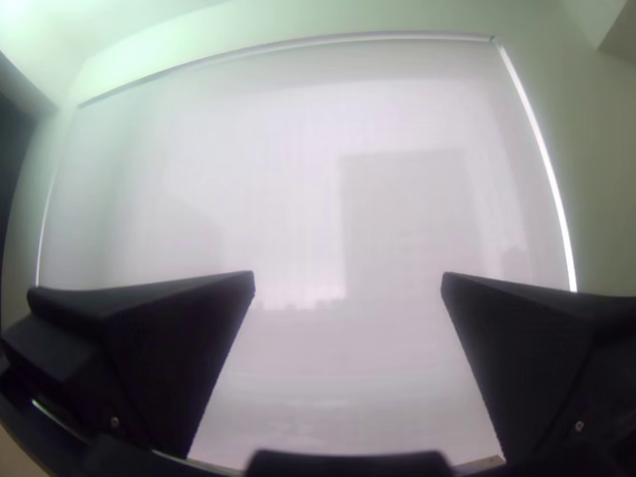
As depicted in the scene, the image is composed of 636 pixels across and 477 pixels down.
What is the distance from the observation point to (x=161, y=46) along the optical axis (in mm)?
1011

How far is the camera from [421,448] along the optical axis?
1.840 ft

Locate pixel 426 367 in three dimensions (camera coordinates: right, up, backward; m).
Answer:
(0.236, -0.302, -0.617)

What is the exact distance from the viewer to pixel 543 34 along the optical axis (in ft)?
2.49

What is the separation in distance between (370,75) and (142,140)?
2.657ft

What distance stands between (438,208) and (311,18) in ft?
2.77

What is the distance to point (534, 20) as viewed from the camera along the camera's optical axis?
2.569ft

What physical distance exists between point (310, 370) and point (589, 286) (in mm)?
768

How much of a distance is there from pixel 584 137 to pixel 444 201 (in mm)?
592

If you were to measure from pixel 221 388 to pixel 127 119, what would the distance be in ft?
3.29

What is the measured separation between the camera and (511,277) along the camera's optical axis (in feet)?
2.06

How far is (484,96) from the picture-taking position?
0.75m

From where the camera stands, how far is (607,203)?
0.61m

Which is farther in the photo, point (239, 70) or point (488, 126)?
point (239, 70)

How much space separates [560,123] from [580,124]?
0.327 feet

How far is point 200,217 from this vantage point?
792 millimetres

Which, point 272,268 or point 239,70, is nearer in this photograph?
point 272,268

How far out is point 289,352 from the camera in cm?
67.3

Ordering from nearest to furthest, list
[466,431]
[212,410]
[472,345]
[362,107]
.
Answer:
[472,345]
[466,431]
[212,410]
[362,107]

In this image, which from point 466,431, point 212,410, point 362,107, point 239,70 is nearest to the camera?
point 466,431

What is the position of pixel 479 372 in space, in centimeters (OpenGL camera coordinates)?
(4.6, -4.1, -7.5)

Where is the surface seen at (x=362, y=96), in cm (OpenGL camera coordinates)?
(12.5, 41.3, -81.1)

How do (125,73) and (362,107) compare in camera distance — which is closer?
(362,107)
